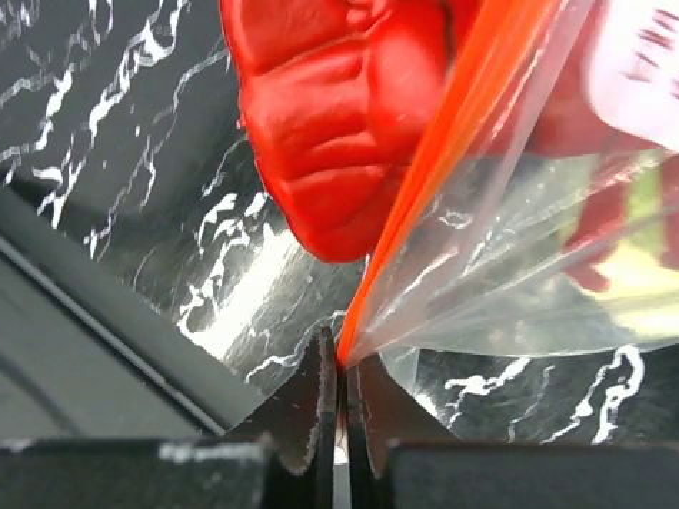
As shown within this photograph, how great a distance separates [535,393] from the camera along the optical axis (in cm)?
29.3

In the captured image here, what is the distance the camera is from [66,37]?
0.372 m

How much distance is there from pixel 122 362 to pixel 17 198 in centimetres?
13.3

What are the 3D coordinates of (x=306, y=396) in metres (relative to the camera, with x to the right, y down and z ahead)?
(-0.006, 0.025, 0.097)

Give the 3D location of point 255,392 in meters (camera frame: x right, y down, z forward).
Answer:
(-0.049, 0.081, 0.327)

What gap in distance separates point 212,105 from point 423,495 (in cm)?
34.1

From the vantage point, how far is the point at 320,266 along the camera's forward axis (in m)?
0.322

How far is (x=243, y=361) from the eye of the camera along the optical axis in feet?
1.079

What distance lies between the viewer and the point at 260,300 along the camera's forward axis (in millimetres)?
329

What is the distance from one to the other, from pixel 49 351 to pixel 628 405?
342 mm

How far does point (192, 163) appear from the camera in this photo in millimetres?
345

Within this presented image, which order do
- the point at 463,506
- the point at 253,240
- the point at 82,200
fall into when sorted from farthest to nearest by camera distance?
the point at 82,200 > the point at 253,240 > the point at 463,506

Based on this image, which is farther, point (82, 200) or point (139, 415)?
point (82, 200)

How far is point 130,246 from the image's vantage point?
35.0 cm

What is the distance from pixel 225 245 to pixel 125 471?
30.9cm

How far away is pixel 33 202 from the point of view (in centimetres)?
36.8

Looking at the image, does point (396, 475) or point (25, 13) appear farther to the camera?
point (25, 13)

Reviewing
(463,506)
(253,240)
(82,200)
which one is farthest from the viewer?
(82,200)

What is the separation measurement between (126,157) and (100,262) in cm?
6.8

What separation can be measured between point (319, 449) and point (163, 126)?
0.316 m

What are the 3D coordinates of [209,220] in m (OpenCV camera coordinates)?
(-0.078, -0.020, 0.340)

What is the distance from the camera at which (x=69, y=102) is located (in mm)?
368

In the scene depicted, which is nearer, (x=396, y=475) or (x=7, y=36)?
(x=396, y=475)
